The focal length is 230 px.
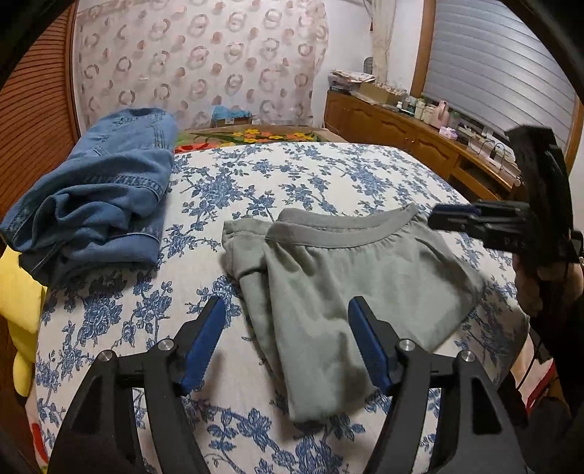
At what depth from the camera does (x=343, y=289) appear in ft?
0.502

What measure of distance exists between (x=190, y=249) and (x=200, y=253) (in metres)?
0.011

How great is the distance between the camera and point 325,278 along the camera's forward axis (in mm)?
155

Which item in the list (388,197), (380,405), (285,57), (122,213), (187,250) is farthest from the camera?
(285,57)

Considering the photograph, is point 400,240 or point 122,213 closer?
point 122,213

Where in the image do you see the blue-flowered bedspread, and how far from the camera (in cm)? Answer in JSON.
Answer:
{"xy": [292, 175], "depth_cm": 30.5}

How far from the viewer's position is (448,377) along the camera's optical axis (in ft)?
0.187

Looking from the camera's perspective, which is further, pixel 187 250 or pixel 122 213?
pixel 187 250

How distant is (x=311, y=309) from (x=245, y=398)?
72mm

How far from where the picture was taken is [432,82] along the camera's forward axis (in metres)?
1.256

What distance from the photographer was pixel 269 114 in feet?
6.163

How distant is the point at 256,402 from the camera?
0.113 metres

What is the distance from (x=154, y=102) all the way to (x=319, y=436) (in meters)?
2.181

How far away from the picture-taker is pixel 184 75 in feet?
4.412

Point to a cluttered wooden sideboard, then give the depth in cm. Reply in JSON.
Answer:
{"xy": [402, 131], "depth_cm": 133.5}

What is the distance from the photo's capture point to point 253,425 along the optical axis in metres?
0.102

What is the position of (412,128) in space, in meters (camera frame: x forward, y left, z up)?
(1.244, -0.878, 0.815)

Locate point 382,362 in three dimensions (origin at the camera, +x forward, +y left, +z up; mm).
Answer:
(68, -34, -42)

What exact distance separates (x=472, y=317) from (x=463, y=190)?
1.385 m
